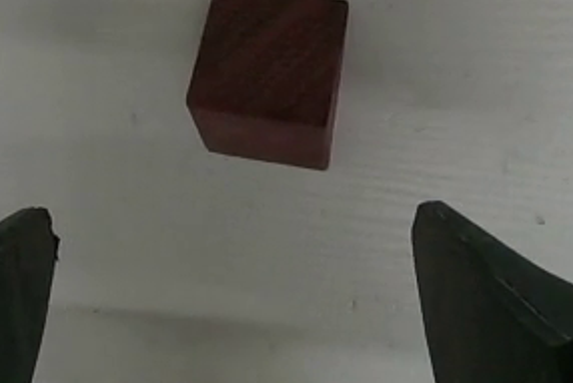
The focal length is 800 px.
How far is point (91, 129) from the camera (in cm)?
19.4
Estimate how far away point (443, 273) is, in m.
0.125
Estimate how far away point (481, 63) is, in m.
0.168
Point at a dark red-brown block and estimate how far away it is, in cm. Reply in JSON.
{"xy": [267, 71], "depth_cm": 16.4}
